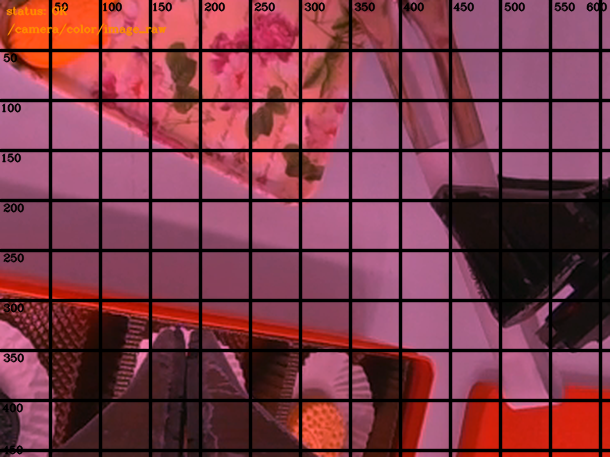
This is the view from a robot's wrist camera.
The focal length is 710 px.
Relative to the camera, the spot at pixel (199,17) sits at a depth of 384 mm.
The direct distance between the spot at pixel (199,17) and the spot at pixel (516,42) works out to 296 mm.
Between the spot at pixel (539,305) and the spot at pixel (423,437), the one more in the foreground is the spot at pixel (539,305).
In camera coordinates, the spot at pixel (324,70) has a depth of 449 mm.
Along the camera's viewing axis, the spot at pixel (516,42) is 584 mm out.
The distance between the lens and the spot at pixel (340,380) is 470 mm.
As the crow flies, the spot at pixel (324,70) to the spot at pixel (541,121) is 245 mm.
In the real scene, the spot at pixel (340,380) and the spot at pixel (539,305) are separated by 169 mm, point to point.
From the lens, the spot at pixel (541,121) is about 618 mm away.
